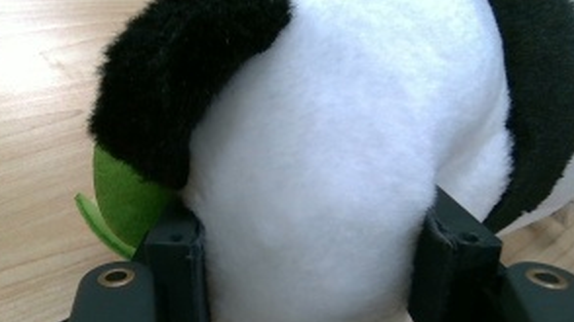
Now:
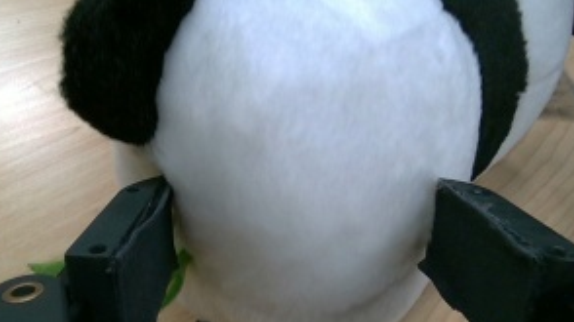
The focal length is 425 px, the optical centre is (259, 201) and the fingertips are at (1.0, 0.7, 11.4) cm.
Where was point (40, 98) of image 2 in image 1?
[43, 71]
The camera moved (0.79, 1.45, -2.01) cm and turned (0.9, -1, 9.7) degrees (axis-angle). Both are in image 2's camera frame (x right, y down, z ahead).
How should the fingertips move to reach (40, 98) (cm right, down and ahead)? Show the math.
Same point in image 1: (43, 71)
Lens distortion: small
Corrected for the turn = (43, 71) rotated by (-0.9, 1, -9.7) degrees = (35, 116)
Disparity in y = 116 - 98 = 18 px
Pixels from centre = 116 - 201 = -85 px
Depth = (focal length · move down - pixels from centre · move ahead) / disparity = (425 · 1.45 - (-85) · (-2.01)) / 18 = (616.25 - 170.85) / 18 = 445.4 / 18 = 24.7 cm
Right of the camera ≈ -12.9 cm
Down from the camera ≈ -6.0 cm
Offset = (right, down, depth) - fingertips = (-12.9, -6.0, 24.7) - (1.0, 0.7, 11.4) = (-13.9, -6.7, 13.3) cm
If I closed now, would that point be between the fingertips? no
